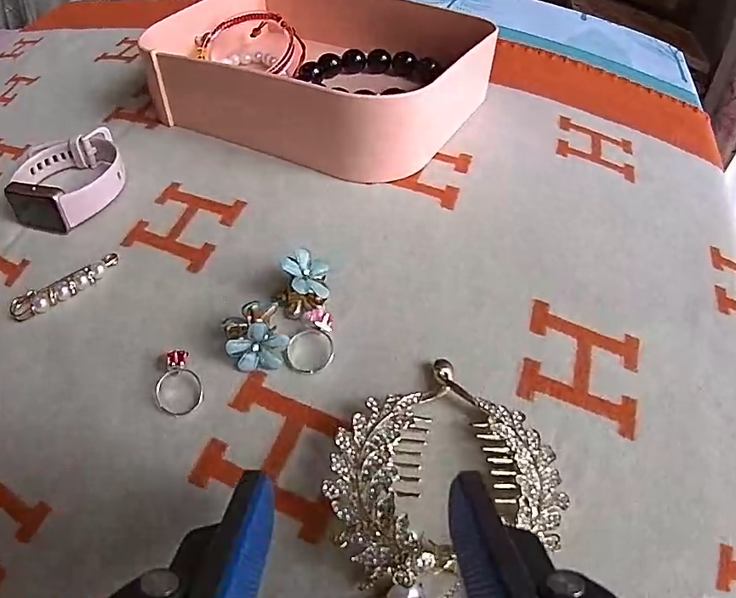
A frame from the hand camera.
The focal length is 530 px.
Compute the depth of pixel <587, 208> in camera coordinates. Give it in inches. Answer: I'd say 9.1 in.
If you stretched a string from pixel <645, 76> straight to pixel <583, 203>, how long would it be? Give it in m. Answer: It's about 0.208 m.
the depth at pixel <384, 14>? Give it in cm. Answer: About 29.2 cm from the camera.
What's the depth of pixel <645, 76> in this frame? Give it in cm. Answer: Roughly 34.3 cm from the viewpoint.
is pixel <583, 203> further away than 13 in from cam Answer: nope
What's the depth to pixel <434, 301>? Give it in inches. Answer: Its depth is about 7.6 in.
